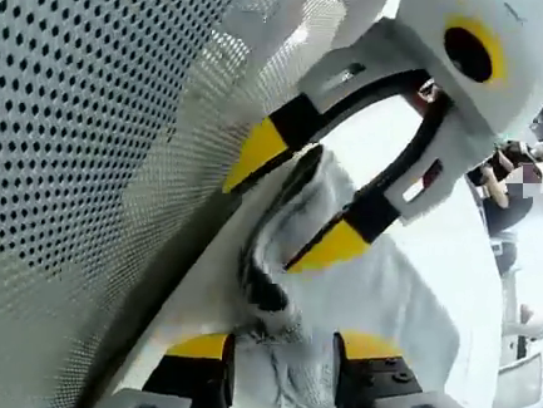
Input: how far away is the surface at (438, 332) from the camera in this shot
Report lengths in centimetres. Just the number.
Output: 27.1
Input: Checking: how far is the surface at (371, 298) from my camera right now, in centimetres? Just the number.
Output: 21.6
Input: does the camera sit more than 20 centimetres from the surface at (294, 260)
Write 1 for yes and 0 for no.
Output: 0
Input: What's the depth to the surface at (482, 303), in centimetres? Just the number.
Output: 52.2
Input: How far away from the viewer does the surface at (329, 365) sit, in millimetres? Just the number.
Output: 157
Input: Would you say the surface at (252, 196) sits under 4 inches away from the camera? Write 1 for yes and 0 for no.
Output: 0
